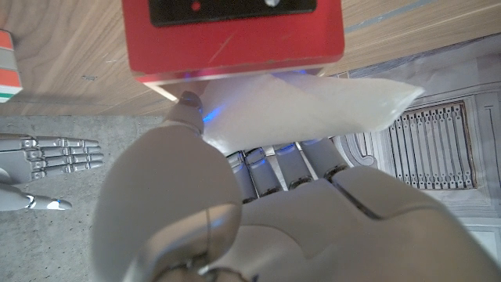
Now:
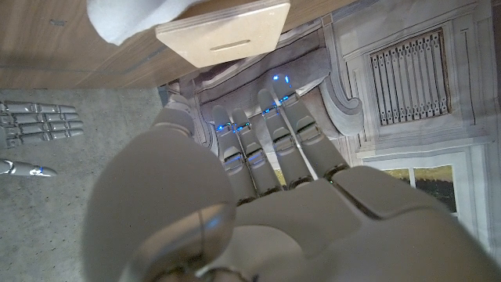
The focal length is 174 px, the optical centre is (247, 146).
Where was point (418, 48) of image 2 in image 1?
[438, 117]
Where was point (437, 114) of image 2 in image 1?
[460, 187]
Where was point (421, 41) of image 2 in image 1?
[441, 110]
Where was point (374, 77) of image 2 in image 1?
[391, 138]
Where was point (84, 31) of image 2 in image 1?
[111, 82]
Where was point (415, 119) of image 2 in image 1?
[435, 188]
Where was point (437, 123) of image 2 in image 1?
[461, 196]
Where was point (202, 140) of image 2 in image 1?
hidden
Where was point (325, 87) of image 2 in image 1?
[339, 140]
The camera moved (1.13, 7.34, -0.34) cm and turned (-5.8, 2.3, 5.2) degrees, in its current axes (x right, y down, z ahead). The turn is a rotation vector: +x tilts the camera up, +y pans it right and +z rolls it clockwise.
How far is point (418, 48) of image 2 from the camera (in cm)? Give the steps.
Match in image 1: (438, 117)
Lens distortion: small, but non-square pixels can throw off triangulation
Depth ~ 42.6 cm
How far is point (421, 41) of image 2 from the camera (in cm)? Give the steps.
Match in image 1: (441, 110)
Lens distortion: small, but non-square pixels can throw off triangulation
Depth ~ 42.0 cm
